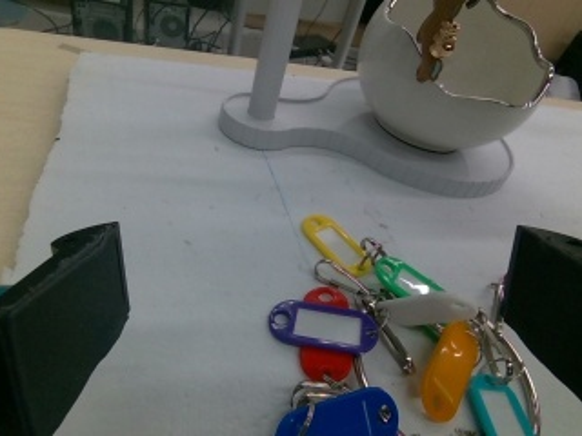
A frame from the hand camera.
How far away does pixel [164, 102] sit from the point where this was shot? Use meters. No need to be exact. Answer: 0.29 m
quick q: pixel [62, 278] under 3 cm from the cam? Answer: no
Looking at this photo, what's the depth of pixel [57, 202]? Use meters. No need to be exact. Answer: 0.19 m
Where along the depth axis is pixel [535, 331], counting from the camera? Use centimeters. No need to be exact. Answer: 9 cm
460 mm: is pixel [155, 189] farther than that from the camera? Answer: no
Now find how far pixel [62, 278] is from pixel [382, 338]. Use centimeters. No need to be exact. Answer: 15 cm
